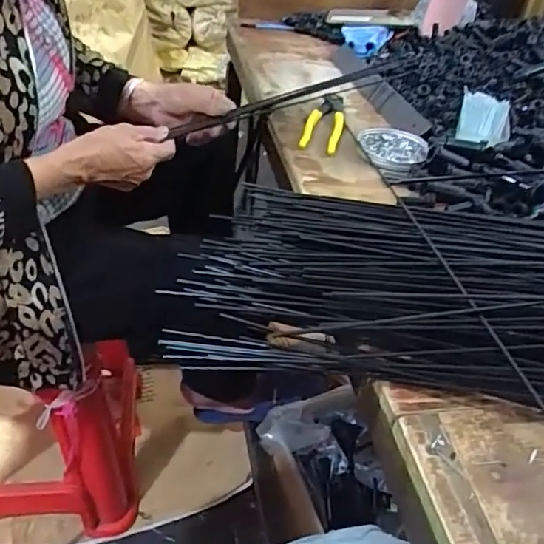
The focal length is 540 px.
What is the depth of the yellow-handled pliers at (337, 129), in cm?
71.4
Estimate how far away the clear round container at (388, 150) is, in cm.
67.2
